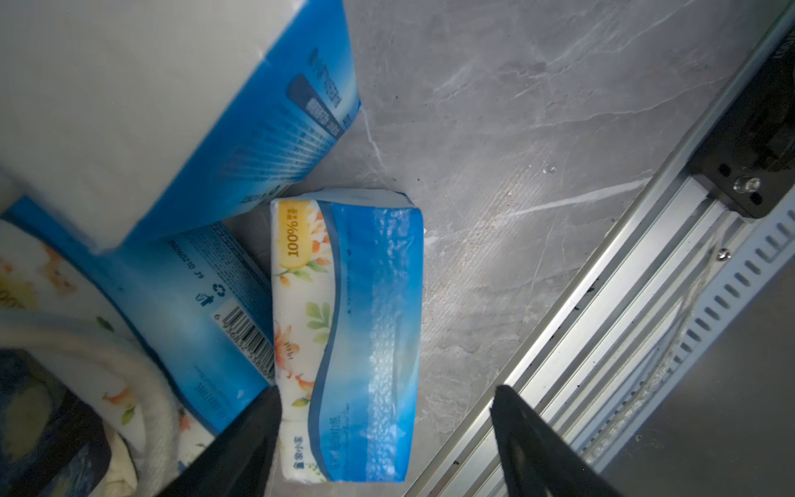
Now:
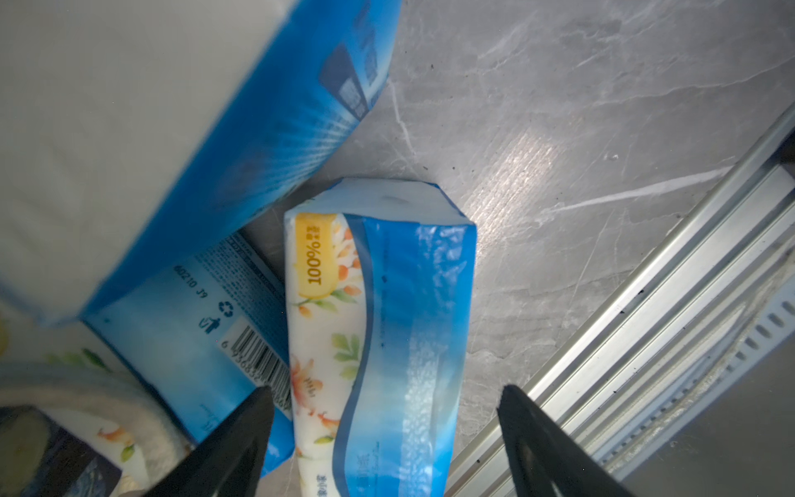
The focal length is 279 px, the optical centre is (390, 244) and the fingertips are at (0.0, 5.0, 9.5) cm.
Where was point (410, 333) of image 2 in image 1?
[371, 300]
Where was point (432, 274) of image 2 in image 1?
[386, 248]
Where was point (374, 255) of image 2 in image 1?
[340, 232]
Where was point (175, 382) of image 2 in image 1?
[174, 345]
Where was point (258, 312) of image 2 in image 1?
[248, 298]
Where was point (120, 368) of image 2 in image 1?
[127, 333]
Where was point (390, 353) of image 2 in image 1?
[355, 318]
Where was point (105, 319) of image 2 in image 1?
[119, 287]
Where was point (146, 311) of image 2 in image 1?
[153, 284]
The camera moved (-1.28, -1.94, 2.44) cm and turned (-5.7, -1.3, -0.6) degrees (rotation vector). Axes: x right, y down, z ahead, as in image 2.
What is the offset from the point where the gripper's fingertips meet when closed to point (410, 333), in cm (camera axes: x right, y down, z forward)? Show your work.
In image 1: (371, 300)
Lens distortion: small
With the camera's turn undone = (371, 300) rotated by (5.7, 1.3, 0.6) degrees = (377, 271)
Shift in y = 271 - 333 = -62 px
Pixels from centre = 271 - 244 = 27 px
Depth = (focal length × move down - pixels from centre × move ahead) / shift = (279 × (-1.94) - 27 × 2.44) / (-62) = (-541.26 - 65.88) / (-62) = -607.14 / (-62) = 9.8 cm
Right of the camera ≈ 0.7 cm
Down from the camera ≈ 2.9 cm
Offset = (right, down, depth) - fingertips = (0.7, 2.9, 9.8) - (0.0, 5.0, 9.5) = (0.7, -2.1, 0.3) cm
Between the fingers? maybe
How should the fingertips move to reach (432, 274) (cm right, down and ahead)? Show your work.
In image 1: (386, 248)
Lens distortion: small
With the camera's turn undone = (386, 248) rotated by (5.7, 1.3, 0.6) degrees = (392, 220)
Shift in y = 220 - 274 = -54 px
Pixels from centre = 220 - 244 = -24 px
Depth = (focal length × move down - pixels from centre × move ahead) / shift = (279 × (-1.94) - (-24) × 2.44) / (-54) = (-541.26 - (-58.56)) / (-54) = -482.7 / (-54) = 8.9 cm
Right of the camera = (x - centre x) × depth / focal length = (432 - 390) × 8.9 / 279 = 1.3 cm
Down from the camera = (y - centre y) × depth / focal length = (274 - 244) × 8.9 / 279 = 1.0 cm
Offset = (right, down, depth) - fingertips = (1.3, 1.0, 8.9) - (0.0, 5.0, 9.5) = (1.3, -4.0, -0.6) cm
Between the fingers? no
